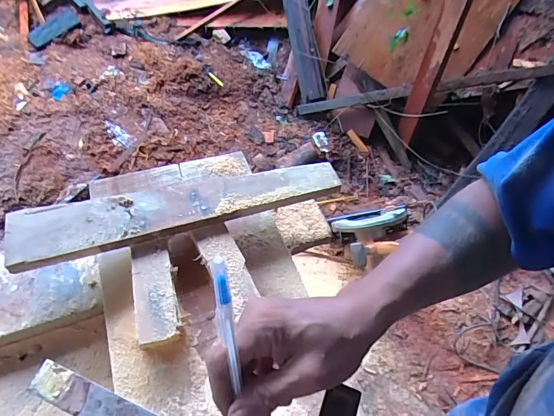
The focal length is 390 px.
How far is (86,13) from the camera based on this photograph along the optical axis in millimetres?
2141

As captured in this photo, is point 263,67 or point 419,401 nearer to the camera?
point 419,401

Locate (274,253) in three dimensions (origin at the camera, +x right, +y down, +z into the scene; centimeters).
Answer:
(-0.4, 5.7, 49.8)

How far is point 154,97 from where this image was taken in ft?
5.77

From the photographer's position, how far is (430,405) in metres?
1.21

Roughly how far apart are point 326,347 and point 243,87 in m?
1.68

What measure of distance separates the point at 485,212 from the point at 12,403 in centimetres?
51.6

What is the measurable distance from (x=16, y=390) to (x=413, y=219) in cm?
134.4

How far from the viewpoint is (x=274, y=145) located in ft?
5.58

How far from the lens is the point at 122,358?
16.05 inches

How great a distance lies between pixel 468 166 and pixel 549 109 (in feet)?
1.12

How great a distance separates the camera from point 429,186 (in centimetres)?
163.2

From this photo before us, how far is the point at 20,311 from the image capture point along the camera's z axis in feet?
1.46

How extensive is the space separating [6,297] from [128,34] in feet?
6.36

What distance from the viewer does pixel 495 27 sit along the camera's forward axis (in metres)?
1.61

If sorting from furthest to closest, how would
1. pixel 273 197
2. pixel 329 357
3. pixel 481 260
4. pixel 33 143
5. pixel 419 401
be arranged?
pixel 33 143 > pixel 419 401 > pixel 273 197 > pixel 481 260 > pixel 329 357

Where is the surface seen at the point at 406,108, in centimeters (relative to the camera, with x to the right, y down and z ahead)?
(51.7, -39.8, 157.2)

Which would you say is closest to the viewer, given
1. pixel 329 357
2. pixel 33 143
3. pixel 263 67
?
pixel 329 357

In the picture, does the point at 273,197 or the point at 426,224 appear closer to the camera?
the point at 426,224

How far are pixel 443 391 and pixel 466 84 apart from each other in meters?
1.12

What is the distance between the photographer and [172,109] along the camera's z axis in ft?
5.72

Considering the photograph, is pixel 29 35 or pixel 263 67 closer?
pixel 263 67

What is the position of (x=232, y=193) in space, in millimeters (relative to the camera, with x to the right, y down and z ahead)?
(-56, -18, 484)
